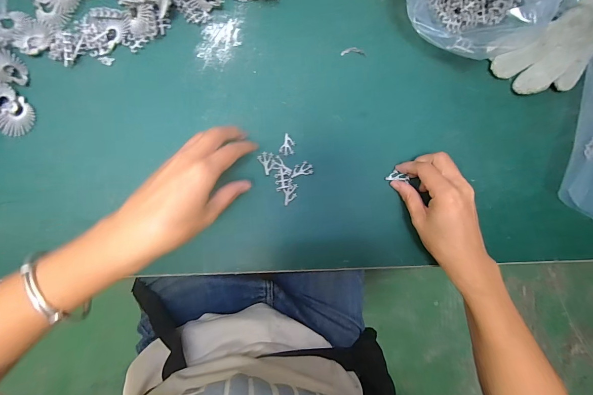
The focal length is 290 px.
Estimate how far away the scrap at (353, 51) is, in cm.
35.7
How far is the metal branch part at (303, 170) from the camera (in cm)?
33.0
